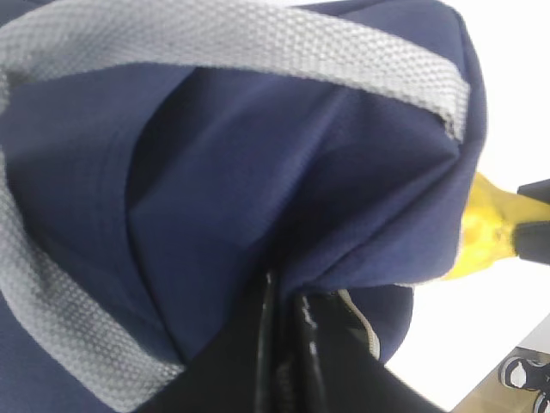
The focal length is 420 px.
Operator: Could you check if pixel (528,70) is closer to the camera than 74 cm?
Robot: yes
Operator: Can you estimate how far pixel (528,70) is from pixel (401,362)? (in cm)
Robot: 35.5 cm
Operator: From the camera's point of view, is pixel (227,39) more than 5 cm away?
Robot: yes
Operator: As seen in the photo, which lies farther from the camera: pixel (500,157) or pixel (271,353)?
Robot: pixel (500,157)
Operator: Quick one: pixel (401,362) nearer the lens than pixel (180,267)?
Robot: no
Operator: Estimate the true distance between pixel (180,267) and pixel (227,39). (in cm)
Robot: 5.5 cm
